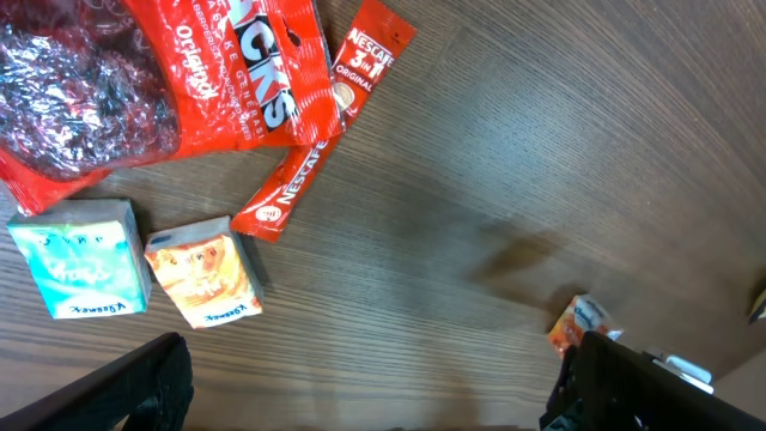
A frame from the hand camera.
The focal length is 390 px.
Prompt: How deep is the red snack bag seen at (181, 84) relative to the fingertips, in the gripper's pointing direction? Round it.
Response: 4 in

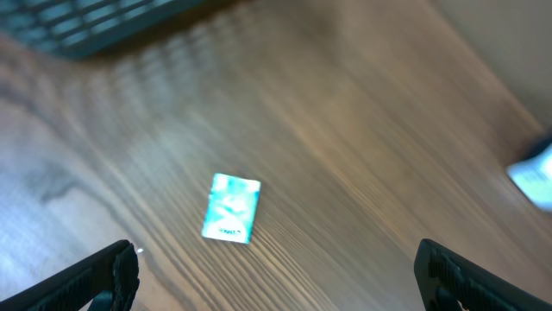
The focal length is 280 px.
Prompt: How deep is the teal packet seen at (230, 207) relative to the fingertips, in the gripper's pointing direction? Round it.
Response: 8 in

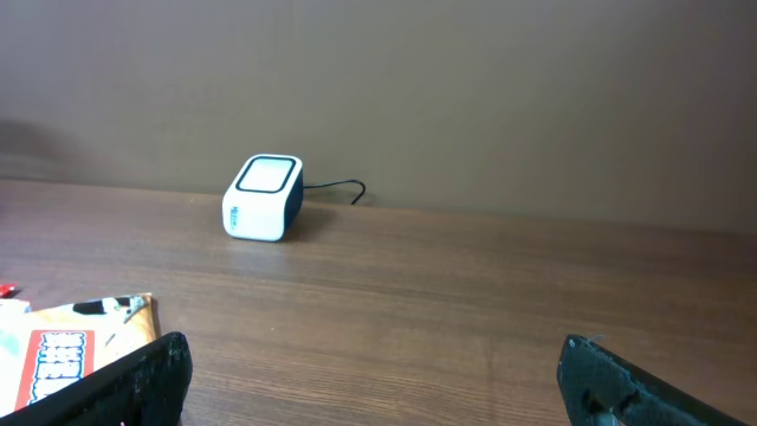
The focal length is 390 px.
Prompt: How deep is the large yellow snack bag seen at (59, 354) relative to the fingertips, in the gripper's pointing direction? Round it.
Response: 6 in

